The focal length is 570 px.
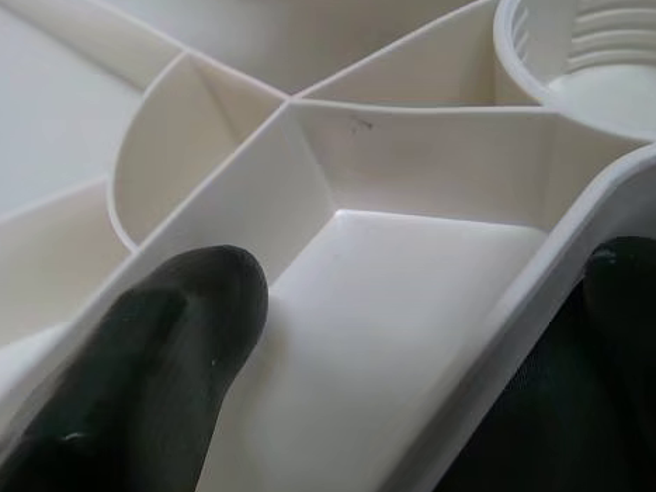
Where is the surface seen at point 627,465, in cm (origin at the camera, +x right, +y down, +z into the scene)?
(4.3, 3.2, 8.0)

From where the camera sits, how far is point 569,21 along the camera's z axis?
0.115 metres

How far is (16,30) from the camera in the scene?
21.8cm

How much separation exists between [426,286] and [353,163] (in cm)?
3.0

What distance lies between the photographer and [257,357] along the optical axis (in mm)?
117

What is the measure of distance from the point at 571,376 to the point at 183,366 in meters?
0.062

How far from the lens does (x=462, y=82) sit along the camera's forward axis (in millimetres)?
118

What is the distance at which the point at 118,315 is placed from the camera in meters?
0.072

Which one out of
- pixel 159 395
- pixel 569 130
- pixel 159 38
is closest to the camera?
pixel 159 395

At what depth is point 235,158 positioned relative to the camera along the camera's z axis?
0.115 m

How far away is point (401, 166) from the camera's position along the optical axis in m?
0.115

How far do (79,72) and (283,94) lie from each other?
0.106m

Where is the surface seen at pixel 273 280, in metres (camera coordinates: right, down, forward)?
(-0.012, 0.007, 0.125)

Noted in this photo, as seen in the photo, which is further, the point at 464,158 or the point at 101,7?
the point at 101,7

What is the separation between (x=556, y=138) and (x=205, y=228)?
0.218 feet

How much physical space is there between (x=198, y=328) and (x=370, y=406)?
41 mm

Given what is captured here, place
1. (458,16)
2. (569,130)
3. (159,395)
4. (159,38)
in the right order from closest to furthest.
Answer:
1. (159,395)
2. (569,130)
3. (458,16)
4. (159,38)

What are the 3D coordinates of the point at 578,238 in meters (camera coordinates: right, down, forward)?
(0.035, -0.001, 0.078)

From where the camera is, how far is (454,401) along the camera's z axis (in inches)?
3.01

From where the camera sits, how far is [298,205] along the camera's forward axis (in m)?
0.123

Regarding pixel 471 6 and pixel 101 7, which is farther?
pixel 101 7

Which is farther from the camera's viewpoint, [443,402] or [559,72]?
[559,72]
